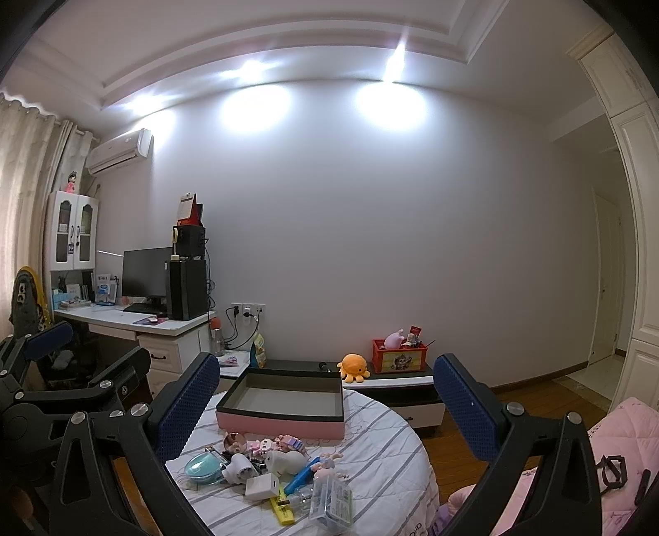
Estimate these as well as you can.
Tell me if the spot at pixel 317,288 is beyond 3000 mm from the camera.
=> Nope.
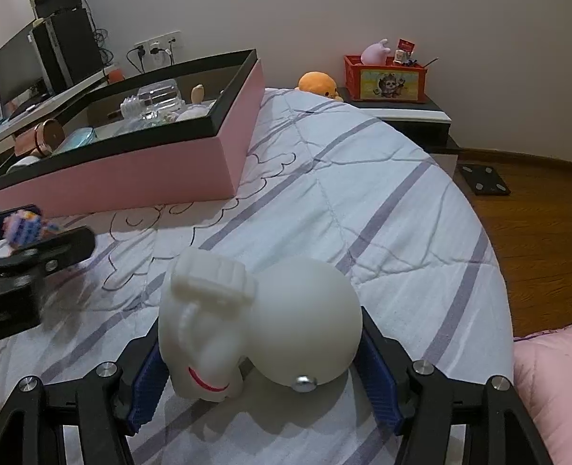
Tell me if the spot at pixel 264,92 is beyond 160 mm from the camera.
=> Yep.
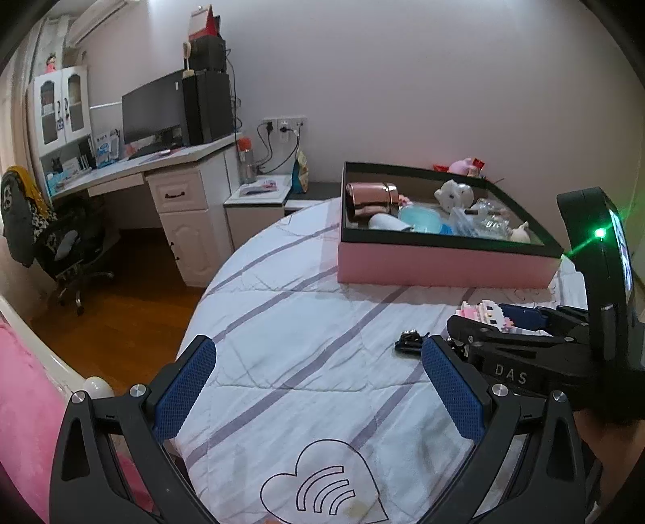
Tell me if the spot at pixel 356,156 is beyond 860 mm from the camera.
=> Yep.
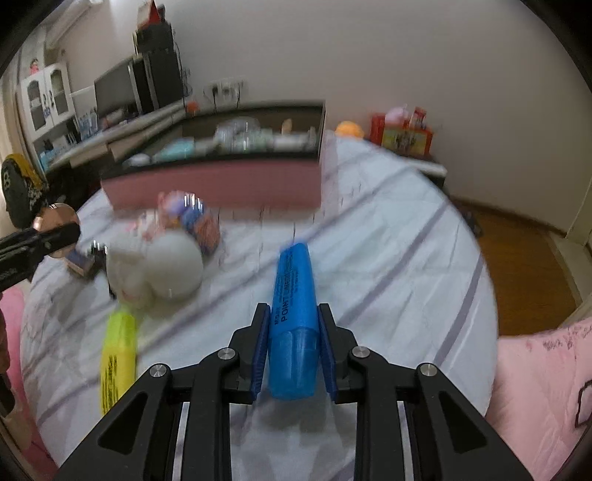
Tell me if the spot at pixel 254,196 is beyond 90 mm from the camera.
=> Yep.
